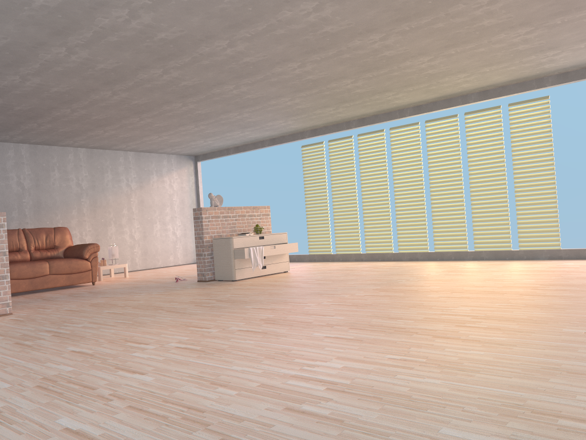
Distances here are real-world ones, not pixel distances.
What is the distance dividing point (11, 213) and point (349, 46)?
6.66 meters

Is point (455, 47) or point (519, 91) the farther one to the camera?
point (519, 91)

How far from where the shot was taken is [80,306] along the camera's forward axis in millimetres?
5454

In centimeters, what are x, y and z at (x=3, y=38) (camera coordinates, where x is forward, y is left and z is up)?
(433, 247, 154)

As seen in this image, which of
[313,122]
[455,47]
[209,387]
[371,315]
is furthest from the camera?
[313,122]

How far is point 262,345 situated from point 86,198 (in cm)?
772

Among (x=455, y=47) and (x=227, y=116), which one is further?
(x=227, y=116)

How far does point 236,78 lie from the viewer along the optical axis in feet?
19.5

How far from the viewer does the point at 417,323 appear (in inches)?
133

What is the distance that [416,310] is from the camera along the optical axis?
151 inches

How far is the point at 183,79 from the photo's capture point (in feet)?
19.2

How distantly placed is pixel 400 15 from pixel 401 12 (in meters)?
0.06

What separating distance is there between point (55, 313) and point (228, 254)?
2.46 metres

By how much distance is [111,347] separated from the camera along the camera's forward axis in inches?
130

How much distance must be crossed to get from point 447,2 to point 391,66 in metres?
1.69

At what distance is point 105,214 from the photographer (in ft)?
32.7

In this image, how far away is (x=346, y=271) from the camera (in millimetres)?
7220

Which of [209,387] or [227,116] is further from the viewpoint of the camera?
[227,116]

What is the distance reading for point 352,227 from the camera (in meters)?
9.03

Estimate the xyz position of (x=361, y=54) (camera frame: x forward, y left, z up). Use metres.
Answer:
(5.38, -0.73, 1.76)

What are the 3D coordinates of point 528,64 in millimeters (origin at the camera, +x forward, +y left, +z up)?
(6207, -2880, 1900)

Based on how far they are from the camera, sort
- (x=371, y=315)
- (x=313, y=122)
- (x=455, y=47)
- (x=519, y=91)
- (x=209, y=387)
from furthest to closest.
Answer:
(x=313, y=122), (x=519, y=91), (x=455, y=47), (x=371, y=315), (x=209, y=387)

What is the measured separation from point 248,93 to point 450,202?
3513 millimetres
